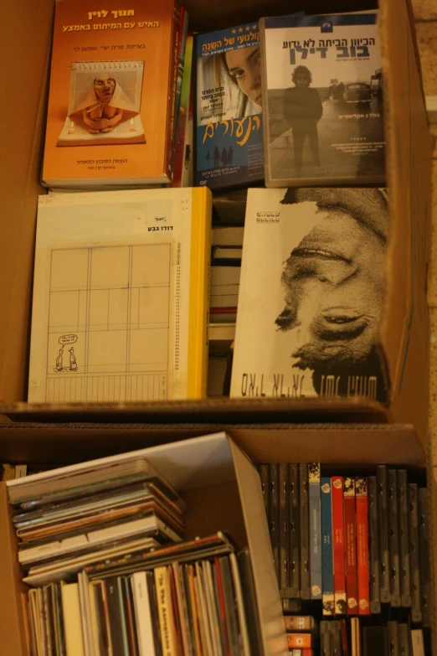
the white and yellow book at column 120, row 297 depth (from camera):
1.25 metres
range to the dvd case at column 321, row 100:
1.25 metres
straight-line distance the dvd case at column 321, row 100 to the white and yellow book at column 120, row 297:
0.32 metres
